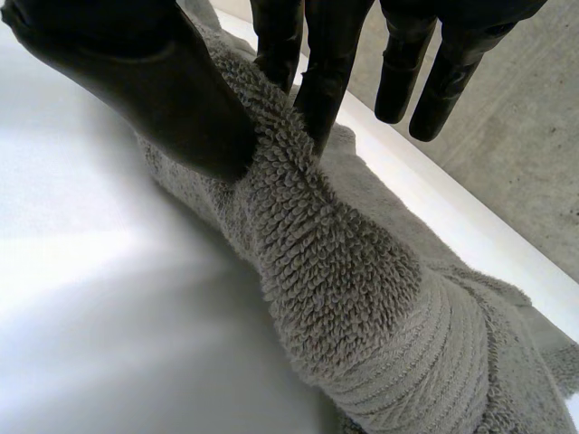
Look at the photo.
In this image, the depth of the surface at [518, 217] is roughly fifty-nine centimetres.
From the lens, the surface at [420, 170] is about fifty-nine centimetres away.
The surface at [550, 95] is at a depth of fifty-five centimetres.
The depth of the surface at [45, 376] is fourteen centimetres.
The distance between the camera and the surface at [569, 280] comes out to fifty-three centimetres.
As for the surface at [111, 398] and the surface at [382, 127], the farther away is the surface at [382, 127].
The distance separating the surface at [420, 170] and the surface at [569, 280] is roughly twenty-seven centimetres.
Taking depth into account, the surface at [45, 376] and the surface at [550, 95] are seventy centimetres apart.
